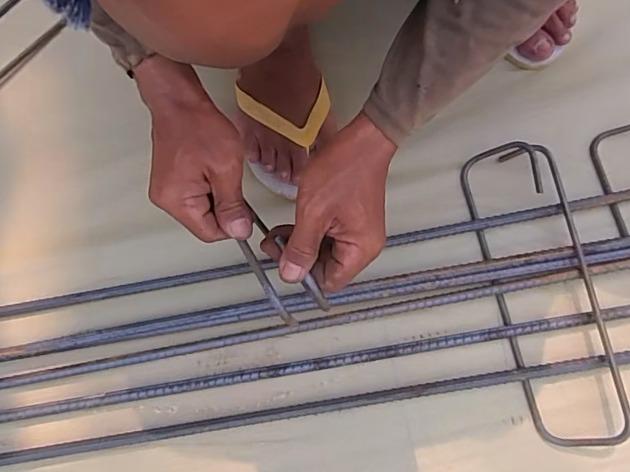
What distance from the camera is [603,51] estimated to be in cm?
57.5

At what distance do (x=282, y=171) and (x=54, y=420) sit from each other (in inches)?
13.55

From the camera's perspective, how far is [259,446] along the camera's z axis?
45.9 cm

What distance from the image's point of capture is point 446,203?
545 mm

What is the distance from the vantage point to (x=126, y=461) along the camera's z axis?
45.7 cm

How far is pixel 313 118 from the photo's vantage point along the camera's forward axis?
19.48 inches

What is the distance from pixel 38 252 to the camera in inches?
20.02

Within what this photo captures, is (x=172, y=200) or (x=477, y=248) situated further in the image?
(x=477, y=248)

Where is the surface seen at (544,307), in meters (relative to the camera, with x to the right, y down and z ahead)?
(0.243, 0.076, 0.482)

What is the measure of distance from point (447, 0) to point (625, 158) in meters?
0.339

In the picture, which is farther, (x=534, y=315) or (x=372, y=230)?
(x=534, y=315)

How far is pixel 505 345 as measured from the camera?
18.65 inches

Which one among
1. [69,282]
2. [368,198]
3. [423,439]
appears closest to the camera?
[368,198]

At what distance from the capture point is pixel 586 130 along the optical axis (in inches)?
21.61

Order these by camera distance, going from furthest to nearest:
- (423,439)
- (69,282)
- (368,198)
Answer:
(69,282) > (423,439) > (368,198)

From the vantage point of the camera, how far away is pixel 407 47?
12.67 inches

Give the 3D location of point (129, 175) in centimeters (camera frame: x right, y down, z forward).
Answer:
(-21.8, -7.2, 54.7)

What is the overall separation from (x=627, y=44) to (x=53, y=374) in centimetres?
77.9

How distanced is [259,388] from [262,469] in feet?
0.250

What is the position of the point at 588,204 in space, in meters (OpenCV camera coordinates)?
(0.301, -0.035, 0.500)

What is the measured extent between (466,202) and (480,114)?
10.9 cm

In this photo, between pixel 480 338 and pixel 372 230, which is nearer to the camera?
pixel 372 230

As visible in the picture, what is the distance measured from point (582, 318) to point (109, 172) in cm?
54.1
